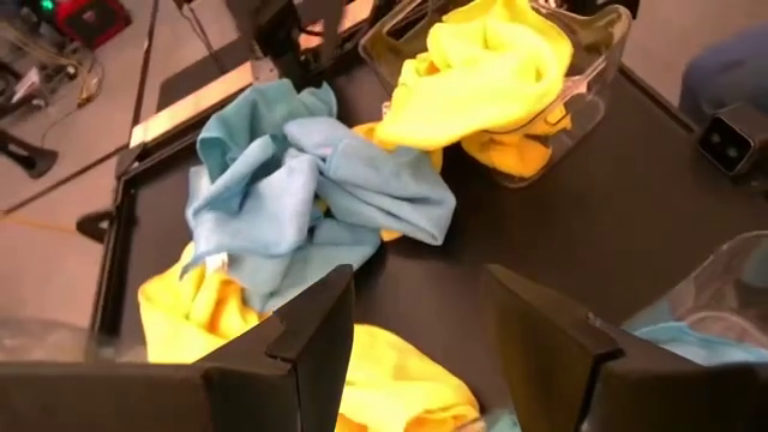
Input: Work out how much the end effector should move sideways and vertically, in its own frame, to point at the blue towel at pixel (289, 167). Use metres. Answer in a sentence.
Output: The in-plane displacement from the gripper axis to the blue towel at pixel (289, 167) amounts to 0.113 m left and 0.031 m down.
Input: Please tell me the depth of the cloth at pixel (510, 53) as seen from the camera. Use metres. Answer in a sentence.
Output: Looking through the camera, the cloth at pixel (510, 53) is about 0.345 m away.
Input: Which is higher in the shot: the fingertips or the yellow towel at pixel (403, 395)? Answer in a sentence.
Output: The fingertips are higher in the shot.
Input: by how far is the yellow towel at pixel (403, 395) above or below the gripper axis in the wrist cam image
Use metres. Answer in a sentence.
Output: According to the wrist camera, the yellow towel at pixel (403, 395) sits relative to the claw's center line at 0.157 m down.
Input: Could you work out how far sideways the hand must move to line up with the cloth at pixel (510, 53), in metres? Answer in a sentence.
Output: The side offset from the fingertips to the cloth at pixel (510, 53) works out to 0.099 m right.
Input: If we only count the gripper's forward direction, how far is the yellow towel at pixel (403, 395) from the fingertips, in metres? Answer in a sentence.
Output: The yellow towel at pixel (403, 395) lies ahead of the gripper tips, along the gripper axis, by 0.121 m.
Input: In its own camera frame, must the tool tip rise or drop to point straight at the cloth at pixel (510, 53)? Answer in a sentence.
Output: In my own camera frame, to point at the cloth at pixel (510, 53) I have to go up.
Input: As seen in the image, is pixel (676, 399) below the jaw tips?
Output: Yes.
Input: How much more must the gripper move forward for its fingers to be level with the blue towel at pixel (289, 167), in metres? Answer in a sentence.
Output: Depth-wise, along the approach, the blue towel at pixel (289, 167) lies in front of the fingers by 0.301 m.
